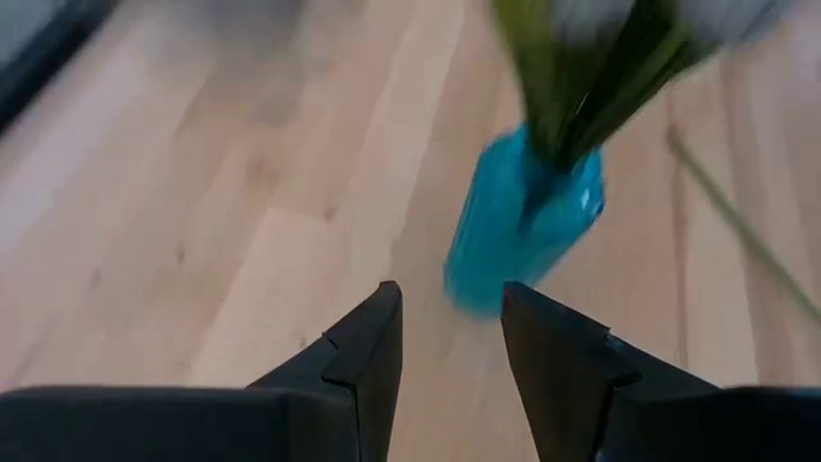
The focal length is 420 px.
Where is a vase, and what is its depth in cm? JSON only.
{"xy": [518, 225], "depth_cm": 17.1}
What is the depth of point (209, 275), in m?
0.263
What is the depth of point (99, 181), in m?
0.289
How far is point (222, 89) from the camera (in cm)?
33.3
